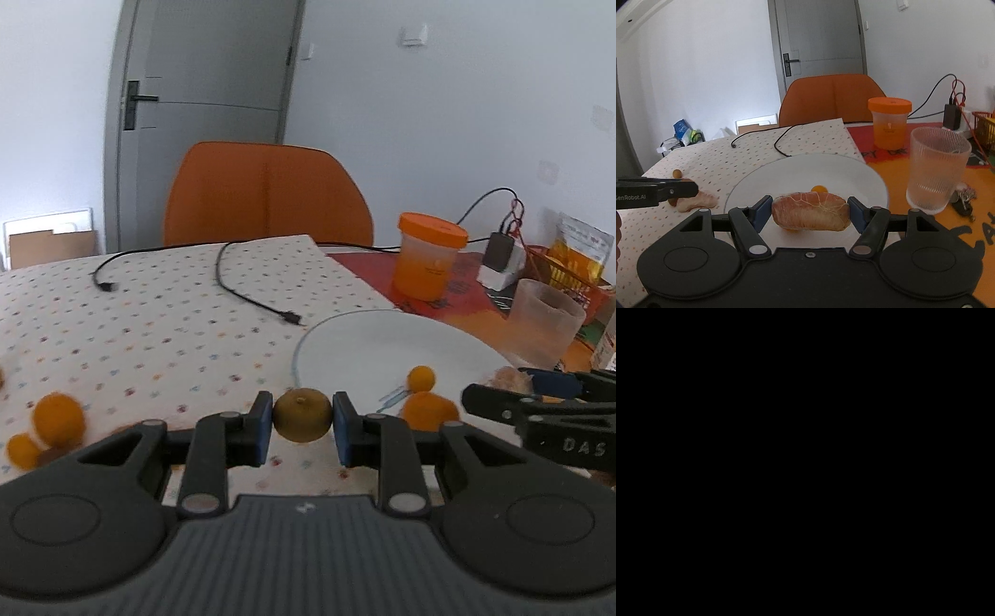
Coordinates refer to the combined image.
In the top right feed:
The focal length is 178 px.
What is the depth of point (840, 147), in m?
0.393
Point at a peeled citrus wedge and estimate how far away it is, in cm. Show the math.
Location: (811, 211)
Opposite edges: (771, 209), (849, 212)
Size in the image = sqrt((849 - 771)^2 + (212 - 209)^2) = 78 px
Physical size: about 5.5 cm
Depth = focal length * physical size / size in the image = 178 * 5.5 / 78 = 12.6 cm
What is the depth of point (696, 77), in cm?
147.9
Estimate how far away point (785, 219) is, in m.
0.117
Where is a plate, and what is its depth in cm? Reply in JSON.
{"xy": [806, 175], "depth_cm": 28.2}
